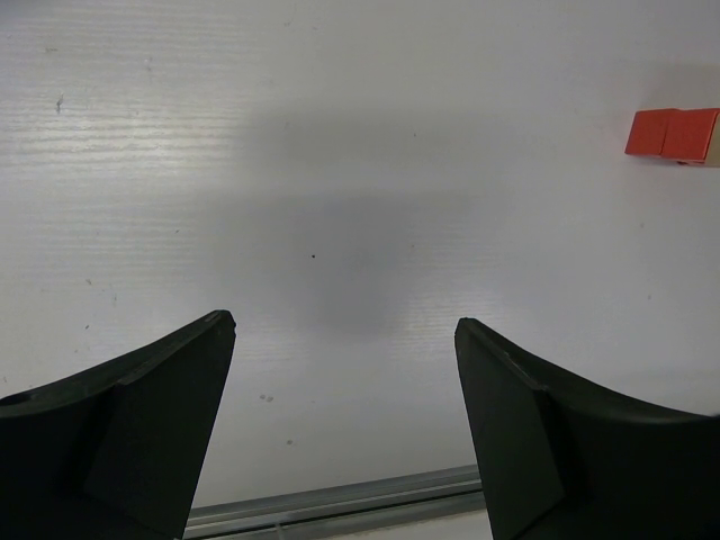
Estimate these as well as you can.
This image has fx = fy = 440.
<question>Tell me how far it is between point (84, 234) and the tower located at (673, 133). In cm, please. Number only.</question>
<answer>36.6</answer>
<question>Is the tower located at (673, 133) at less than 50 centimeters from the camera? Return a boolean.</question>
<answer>True</answer>
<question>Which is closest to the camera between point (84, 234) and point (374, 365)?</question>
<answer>point (84, 234)</answer>
